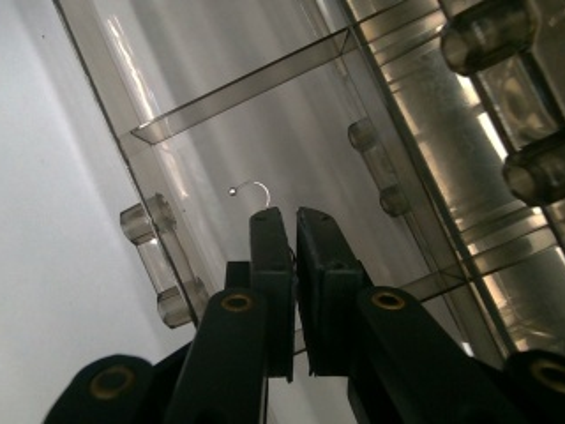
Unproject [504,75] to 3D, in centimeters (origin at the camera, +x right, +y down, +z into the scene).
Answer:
(3.7, -2.3, 6.7)

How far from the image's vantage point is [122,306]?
0.481 ft

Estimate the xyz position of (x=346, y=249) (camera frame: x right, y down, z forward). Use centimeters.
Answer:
(1.4, 0.8, 8.4)

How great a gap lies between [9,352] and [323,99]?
16.0cm

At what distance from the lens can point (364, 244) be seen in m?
0.152

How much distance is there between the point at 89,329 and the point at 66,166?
65 millimetres

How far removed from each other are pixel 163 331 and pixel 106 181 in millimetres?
63

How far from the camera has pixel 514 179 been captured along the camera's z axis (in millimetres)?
67

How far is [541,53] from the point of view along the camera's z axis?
0.210 ft

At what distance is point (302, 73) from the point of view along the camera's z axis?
15.2 cm

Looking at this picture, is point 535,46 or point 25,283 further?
point 25,283

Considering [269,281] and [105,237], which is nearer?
[269,281]

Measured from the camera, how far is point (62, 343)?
0.476 ft

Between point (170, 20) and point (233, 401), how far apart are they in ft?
0.482

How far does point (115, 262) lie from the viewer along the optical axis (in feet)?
0.481

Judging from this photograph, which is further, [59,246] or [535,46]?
[59,246]

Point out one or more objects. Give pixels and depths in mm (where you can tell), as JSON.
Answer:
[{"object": "small silver hook", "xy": [233, 191], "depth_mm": 150}, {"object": "clear divider wall", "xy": [244, 87]}]

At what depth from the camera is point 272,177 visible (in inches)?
5.92
